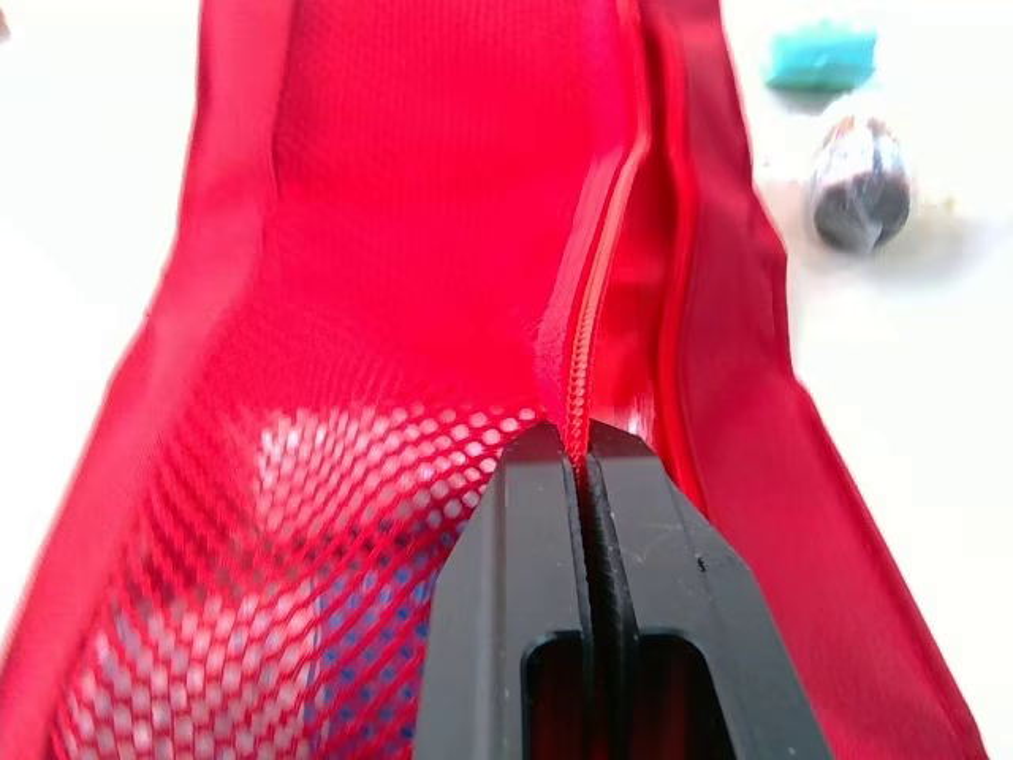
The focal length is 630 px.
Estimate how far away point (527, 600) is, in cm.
5.9
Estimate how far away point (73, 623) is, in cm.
10.0
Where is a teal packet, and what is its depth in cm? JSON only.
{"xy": [817, 56], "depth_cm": 25.4}
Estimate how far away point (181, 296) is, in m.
0.154
